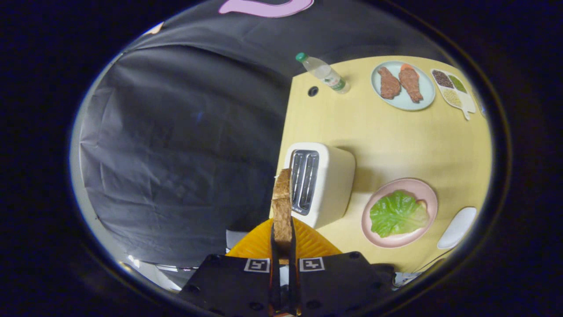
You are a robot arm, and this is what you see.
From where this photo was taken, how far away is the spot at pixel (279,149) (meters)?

0.890m

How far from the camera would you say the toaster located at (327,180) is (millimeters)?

278mm

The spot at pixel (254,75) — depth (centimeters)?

62.6cm

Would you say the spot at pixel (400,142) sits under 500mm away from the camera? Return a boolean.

True

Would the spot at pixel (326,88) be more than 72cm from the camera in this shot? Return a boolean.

False

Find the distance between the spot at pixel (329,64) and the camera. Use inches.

20.5in

